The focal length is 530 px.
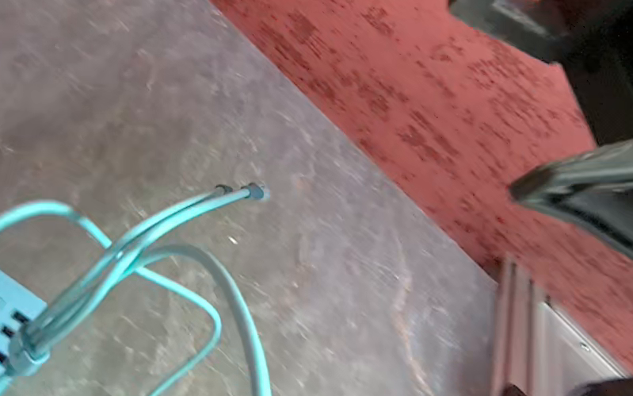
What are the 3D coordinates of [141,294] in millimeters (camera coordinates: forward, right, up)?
(361, -122, -62)

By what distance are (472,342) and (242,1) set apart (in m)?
0.491

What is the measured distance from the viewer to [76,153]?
392 mm

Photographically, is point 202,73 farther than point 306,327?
Yes

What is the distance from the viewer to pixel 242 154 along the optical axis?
0.522 m

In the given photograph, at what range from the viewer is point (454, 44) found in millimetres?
653

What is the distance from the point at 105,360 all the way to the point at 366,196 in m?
0.362

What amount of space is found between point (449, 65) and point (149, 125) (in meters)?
0.382

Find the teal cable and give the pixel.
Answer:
(256, 347)

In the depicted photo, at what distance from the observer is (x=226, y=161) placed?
500 mm

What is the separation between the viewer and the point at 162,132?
0.465 m

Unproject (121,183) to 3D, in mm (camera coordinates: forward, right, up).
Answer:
(403, -154, 11)

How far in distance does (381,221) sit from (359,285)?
0.358ft

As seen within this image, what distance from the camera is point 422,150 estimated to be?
2.375ft

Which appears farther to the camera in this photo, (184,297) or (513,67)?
(513,67)

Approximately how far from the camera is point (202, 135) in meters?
0.497

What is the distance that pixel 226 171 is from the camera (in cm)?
49.0

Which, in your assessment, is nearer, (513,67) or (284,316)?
(284,316)
